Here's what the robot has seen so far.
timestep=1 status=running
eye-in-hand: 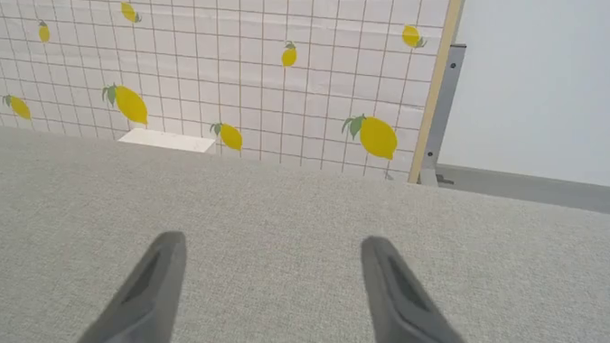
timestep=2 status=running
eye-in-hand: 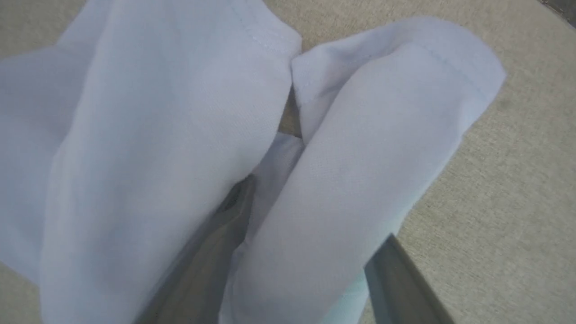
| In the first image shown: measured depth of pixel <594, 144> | 110.7cm. |
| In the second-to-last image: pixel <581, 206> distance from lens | 117.7cm. |
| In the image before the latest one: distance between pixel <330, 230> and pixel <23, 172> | 31.6cm. |
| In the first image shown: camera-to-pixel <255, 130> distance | 103.1cm. |
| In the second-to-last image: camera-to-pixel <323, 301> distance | 30.7cm. |
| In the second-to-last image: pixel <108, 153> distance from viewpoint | 49.2cm. |
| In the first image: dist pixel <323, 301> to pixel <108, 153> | 32.0cm. |
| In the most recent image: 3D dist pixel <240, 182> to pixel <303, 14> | 10.6cm. |
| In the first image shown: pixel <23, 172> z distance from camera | 42.8cm. |
